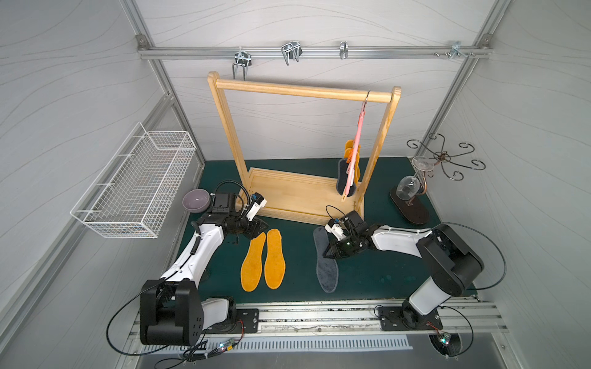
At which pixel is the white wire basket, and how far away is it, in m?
(150, 183), 0.726 m
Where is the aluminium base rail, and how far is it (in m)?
(338, 320), 0.766 m
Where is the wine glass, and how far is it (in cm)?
(408, 188), 87.0 cm
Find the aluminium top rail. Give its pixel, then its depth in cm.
(147, 49), 78.5 cm
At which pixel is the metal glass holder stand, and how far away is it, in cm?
(416, 210), 102.6 cm
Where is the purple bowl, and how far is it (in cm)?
(195, 201), 102.5 cm
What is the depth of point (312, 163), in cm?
122.2
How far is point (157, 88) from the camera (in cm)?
88.8
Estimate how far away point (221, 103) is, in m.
0.72
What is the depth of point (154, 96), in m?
0.87
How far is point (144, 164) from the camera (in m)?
0.76
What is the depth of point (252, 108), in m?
1.04
